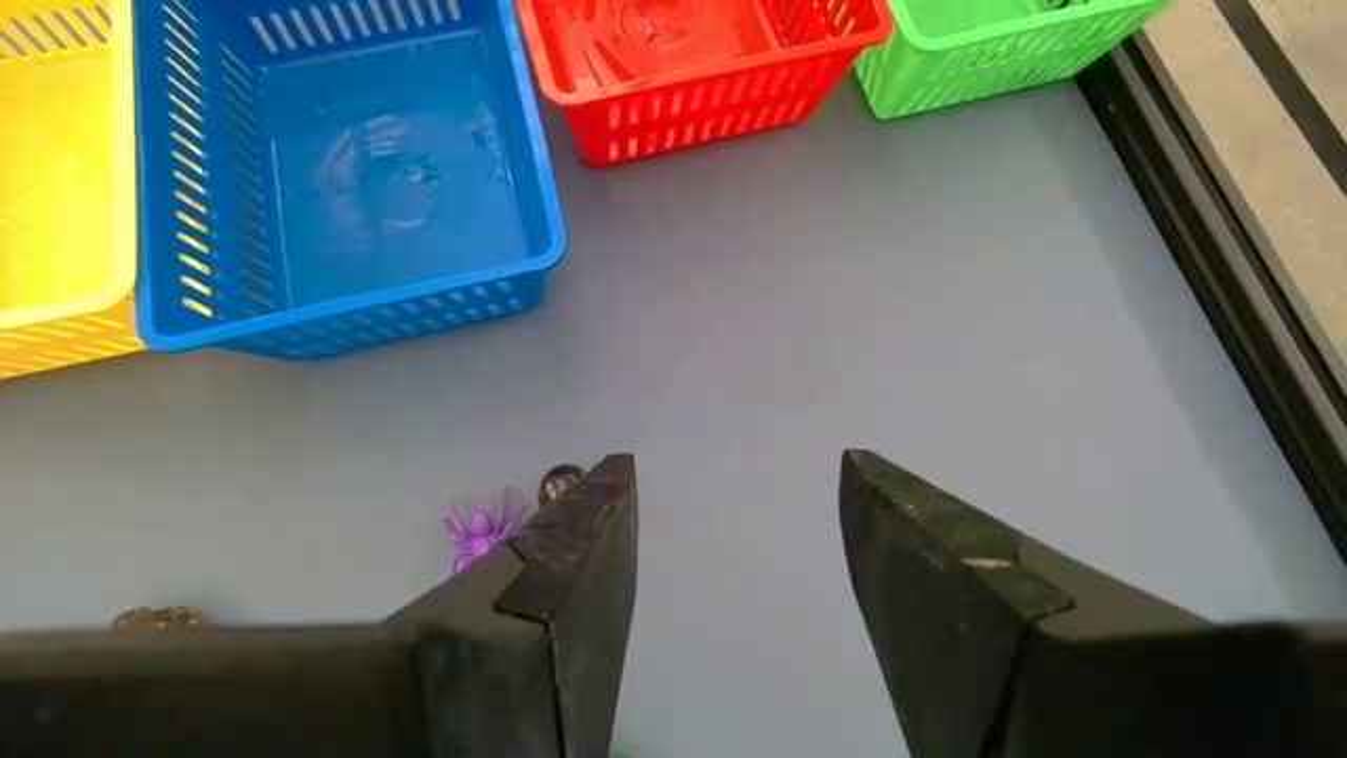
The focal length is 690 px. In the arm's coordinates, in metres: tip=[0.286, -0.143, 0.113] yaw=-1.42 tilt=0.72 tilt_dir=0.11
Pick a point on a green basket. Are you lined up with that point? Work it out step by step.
Green basket: pixel (971, 49)
Spot straight below the gripper: (687, 567)
Gap right in the image ≈ 0.091 m
Gap up in the image ≈ 0.159 m
Image right, in the arm's axes = (cos(yaw), sin(yaw)) = (cos(-1.42), sin(-1.42)) = (0.150, -0.989)
Image up, in the arm's axes = (-sin(yaw), cos(yaw)) = (0.989, 0.150)
Move = gap right × image right + gap up × image up = 0.091 × (0.150, -0.989) + 0.159 × (0.989, 0.150) = (0.171, -0.066) m
Goal = tip + move = (0.286, -0.143) + (0.171, -0.066) = (0.457, -0.209) m
Distance to move = √(0.171² + (-0.066)²) = 0.183 m
Lined up (within 0.02 m)? 0.183 ≥ 0.02, so no
